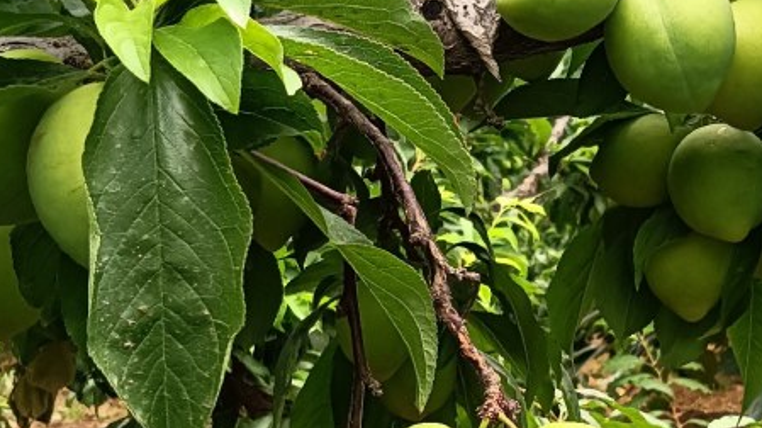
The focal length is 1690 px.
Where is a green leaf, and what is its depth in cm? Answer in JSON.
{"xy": [163, 257], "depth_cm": 39.4}
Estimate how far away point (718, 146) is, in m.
0.579
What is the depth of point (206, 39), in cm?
39.4
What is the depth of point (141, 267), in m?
0.392
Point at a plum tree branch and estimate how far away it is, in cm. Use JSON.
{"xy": [420, 242], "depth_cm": 50.5}
